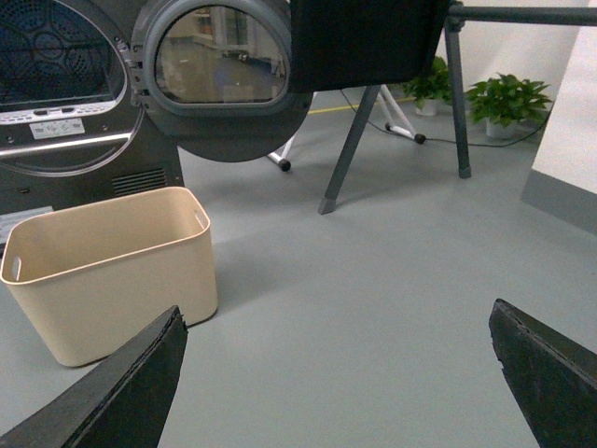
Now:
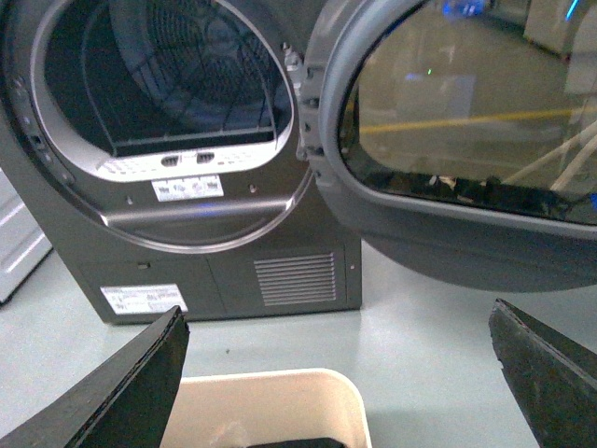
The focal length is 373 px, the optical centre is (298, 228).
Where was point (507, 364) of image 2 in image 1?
on the gripper
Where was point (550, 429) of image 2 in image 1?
on the gripper
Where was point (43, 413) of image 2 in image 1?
on the gripper
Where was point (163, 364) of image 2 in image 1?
on the gripper
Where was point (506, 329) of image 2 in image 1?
on the gripper
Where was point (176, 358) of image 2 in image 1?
on the gripper
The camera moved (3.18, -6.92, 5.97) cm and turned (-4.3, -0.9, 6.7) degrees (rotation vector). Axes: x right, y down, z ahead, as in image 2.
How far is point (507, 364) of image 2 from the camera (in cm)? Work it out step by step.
Same point in image 1: it moves with the camera, so can't triangulate
Depth ≈ 9.0 cm
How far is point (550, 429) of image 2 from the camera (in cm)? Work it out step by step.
Same point in image 1: it moves with the camera, so can't triangulate
Depth ≈ 7.9 cm
